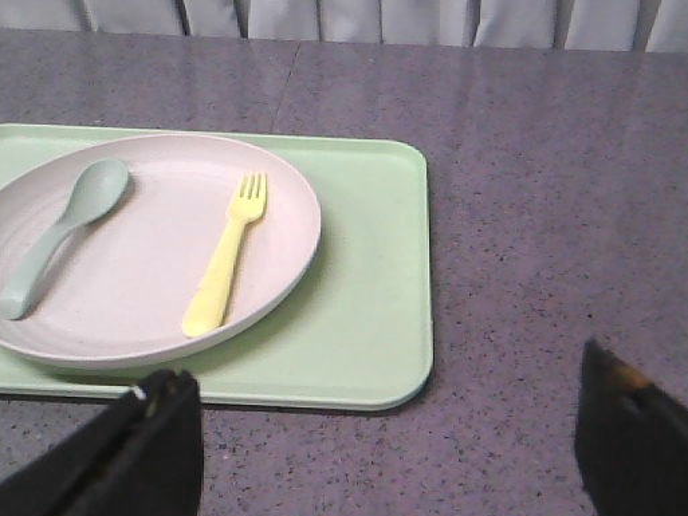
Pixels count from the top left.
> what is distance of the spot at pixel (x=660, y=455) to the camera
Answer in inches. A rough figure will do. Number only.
3
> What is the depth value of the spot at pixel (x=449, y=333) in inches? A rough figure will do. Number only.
16
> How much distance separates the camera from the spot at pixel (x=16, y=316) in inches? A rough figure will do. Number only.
16
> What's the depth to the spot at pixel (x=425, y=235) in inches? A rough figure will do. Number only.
18
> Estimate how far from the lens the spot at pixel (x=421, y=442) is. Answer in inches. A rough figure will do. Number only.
13
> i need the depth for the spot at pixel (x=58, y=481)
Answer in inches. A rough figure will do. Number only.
3
